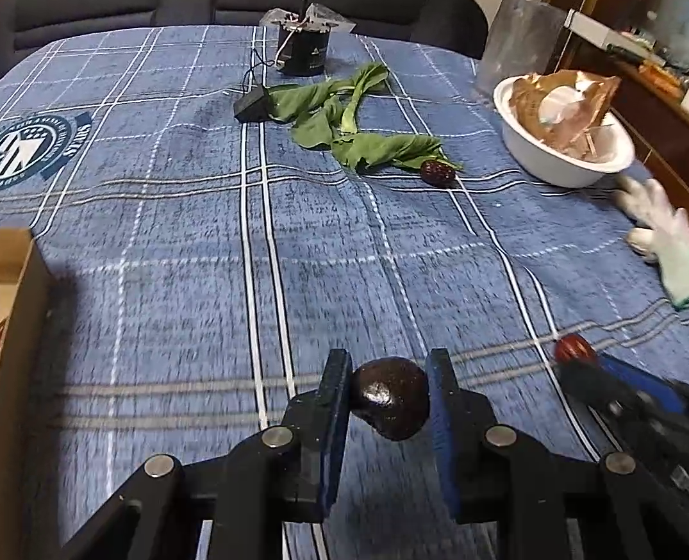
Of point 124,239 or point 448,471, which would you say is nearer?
point 448,471

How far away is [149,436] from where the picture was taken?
14.7 cm

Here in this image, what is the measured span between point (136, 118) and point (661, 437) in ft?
1.34

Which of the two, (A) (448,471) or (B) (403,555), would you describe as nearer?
(A) (448,471)

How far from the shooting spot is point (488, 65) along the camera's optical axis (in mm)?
405

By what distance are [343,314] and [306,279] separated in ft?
0.10

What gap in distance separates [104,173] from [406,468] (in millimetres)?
275

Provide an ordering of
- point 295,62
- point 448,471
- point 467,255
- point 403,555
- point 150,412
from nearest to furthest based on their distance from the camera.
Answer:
point 448,471 < point 403,555 < point 150,412 < point 467,255 < point 295,62

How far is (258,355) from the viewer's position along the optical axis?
181 millimetres

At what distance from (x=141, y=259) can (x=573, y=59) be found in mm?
1185

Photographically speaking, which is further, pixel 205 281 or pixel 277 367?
pixel 205 281

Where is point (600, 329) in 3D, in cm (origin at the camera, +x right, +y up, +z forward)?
(16.2, -3.4, 21.2)

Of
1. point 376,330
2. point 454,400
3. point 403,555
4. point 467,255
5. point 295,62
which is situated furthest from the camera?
point 295,62

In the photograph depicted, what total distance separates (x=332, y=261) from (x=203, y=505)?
168 millimetres

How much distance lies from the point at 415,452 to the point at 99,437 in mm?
141

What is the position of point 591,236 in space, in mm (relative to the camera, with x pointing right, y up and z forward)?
(204, 34, 279)

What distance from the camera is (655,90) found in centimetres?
54.2

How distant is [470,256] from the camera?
235mm

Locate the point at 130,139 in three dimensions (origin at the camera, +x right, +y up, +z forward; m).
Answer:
(-0.181, 0.112, 0.278)

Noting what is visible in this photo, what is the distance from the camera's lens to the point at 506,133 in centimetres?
32.8

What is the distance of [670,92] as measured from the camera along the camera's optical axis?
527 mm

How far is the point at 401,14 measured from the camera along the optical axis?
40.24 inches

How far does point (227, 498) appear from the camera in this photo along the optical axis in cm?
6.4
